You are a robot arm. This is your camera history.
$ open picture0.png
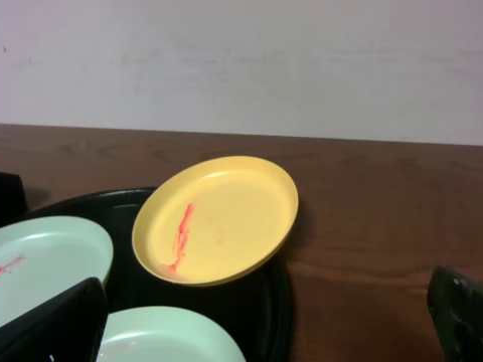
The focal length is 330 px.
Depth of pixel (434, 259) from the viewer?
32.5 cm.

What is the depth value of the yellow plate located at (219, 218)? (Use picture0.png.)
36.9 cm.

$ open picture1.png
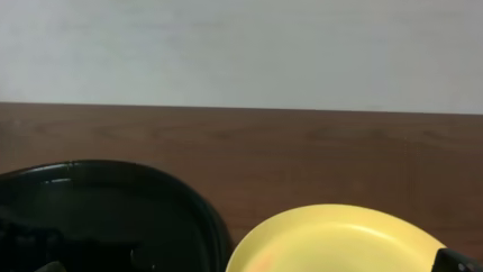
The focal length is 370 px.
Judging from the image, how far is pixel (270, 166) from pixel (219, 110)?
19.4 cm.

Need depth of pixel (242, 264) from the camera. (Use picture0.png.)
30.7 cm.

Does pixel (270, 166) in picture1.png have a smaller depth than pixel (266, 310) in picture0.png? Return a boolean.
False

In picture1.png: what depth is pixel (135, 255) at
32.7 cm.

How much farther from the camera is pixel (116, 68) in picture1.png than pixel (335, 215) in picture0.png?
23.0 cm.

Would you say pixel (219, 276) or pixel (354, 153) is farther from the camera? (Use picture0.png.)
Pixel (354, 153).

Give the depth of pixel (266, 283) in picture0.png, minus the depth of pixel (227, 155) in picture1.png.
-18.7 cm.

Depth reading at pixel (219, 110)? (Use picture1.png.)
62.4 cm.

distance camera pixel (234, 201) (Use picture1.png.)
40.3 cm.

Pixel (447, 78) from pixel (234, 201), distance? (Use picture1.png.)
39.1 cm.

